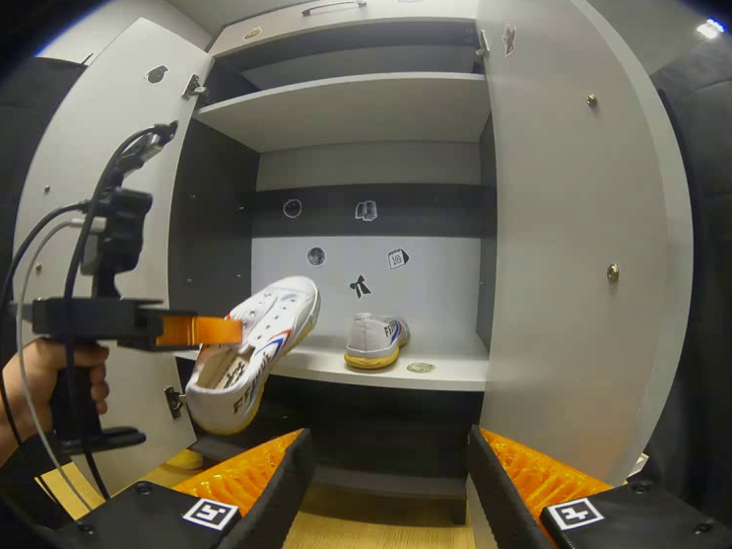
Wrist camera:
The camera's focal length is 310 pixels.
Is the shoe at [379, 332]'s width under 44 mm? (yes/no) No.
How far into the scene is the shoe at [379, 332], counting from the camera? 0.395 m, roughly.
